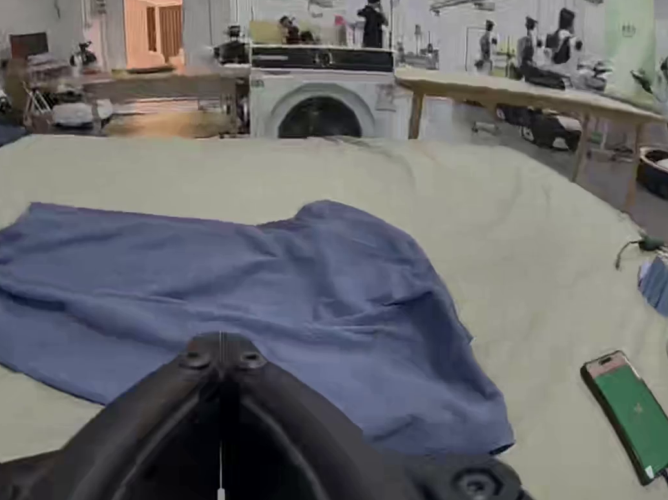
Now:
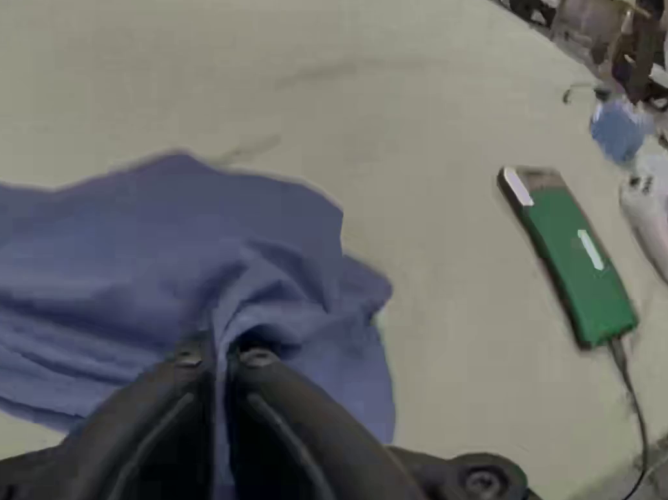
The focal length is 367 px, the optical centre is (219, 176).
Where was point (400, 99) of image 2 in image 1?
[500, 311]
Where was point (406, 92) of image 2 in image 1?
[502, 302]
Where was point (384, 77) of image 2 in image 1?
[482, 289]
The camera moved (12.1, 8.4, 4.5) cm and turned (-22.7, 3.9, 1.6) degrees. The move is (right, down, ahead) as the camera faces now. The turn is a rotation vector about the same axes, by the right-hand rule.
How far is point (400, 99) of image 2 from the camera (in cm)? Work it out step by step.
Match in image 1: (500, 311)
Lens distortion: too large to triangulate
Estimated depth ≈ 33.5 cm
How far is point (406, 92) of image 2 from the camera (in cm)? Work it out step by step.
Match in image 1: (502, 302)
Lens distortion: too large to triangulate
Estimated depth ≈ 34.4 cm
